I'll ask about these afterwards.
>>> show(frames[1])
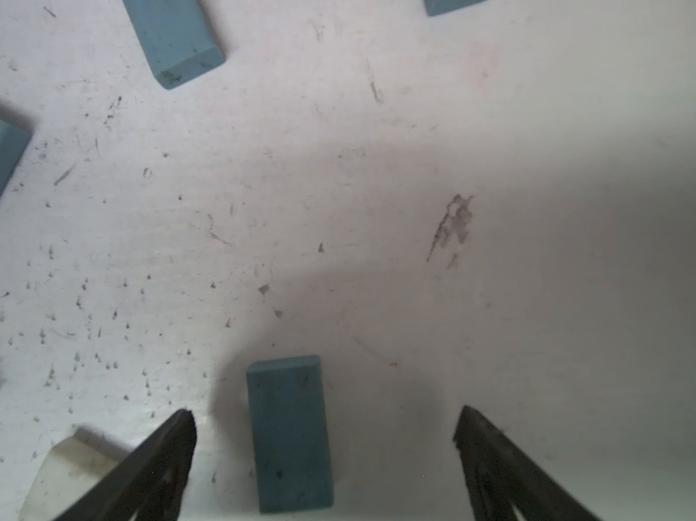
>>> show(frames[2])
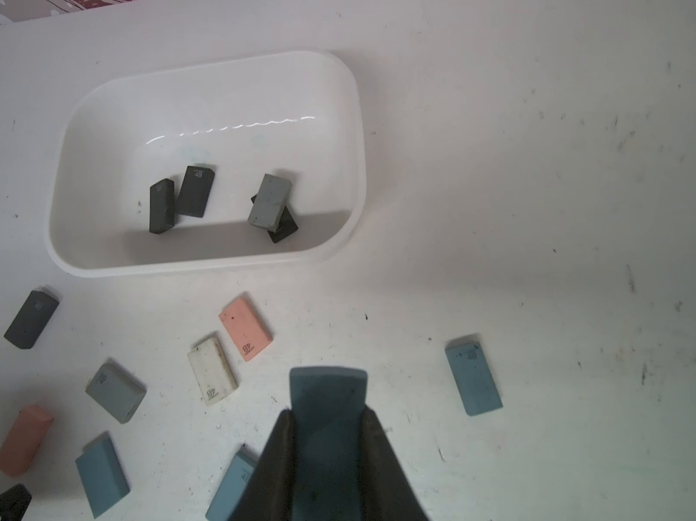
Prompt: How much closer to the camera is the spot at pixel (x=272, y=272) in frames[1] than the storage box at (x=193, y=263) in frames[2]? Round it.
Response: 8 cm

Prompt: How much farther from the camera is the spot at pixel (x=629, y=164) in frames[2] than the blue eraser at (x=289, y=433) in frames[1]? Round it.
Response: 17 cm

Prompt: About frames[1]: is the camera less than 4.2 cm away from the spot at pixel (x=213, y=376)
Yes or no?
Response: No

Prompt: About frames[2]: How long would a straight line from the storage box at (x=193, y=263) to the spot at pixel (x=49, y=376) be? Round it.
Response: 20 cm

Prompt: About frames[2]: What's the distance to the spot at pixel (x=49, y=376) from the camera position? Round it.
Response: 24 cm

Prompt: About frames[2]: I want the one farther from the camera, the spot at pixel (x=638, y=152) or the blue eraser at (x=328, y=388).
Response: The spot at pixel (x=638, y=152)

